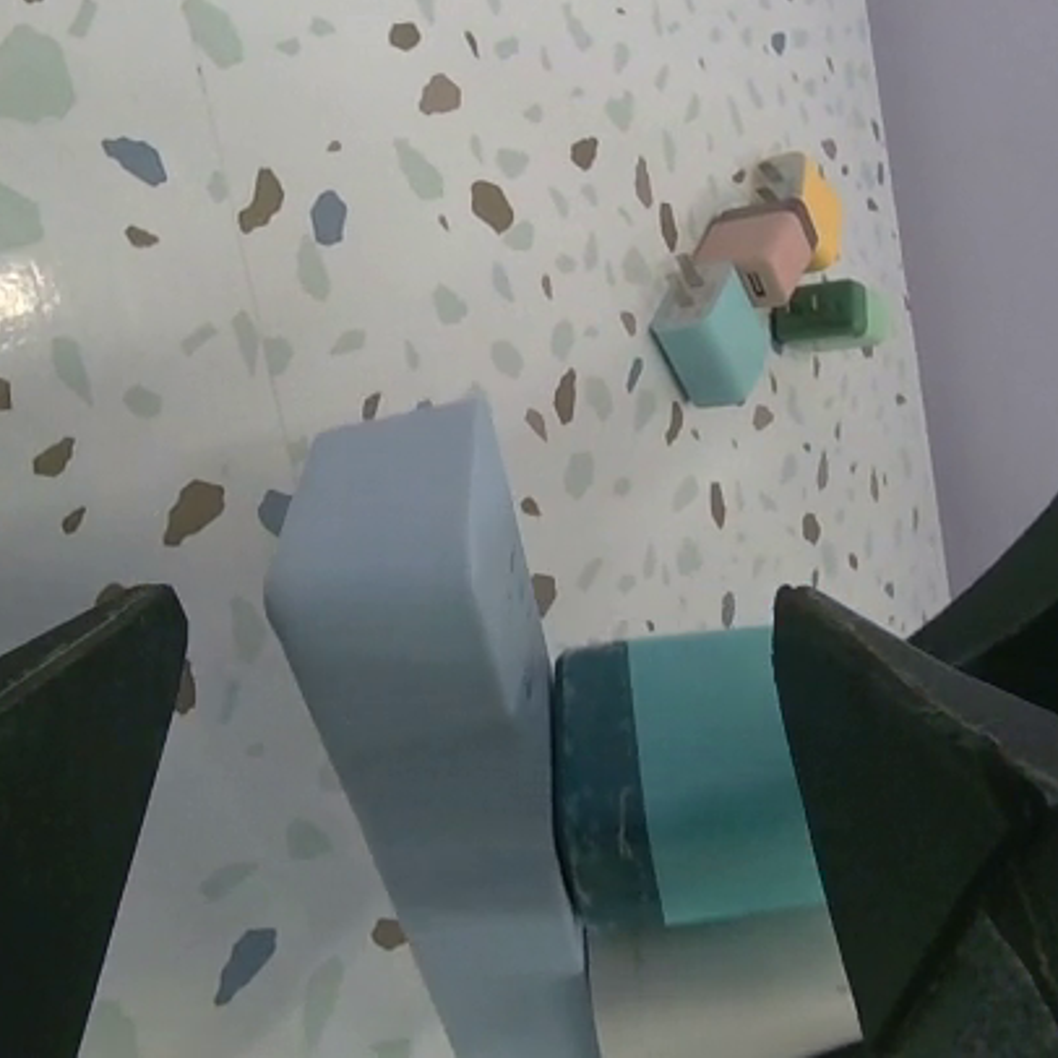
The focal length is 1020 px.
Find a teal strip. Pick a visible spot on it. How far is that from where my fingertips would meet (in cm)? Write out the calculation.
Where the fingertips would meet: pixel (473, 608), depth ≈ 14.8 cm
Teal strip: pixel (717, 783), depth ≈ 14.4 cm
Forward = object depth - fingertip depth = 14.4 - 14.8 = -0.4 cm
Right of the fingertips ≈ 3.5 cm
Down from the fingertips ≈ 2.4 cm
Straight-line distance = √(forward² + right² + down²) = √((-0.4)² + 3.5² + 2.4²) = 4.3 cm
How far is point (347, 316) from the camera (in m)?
0.28
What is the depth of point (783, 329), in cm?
47.9
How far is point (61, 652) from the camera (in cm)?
11.3
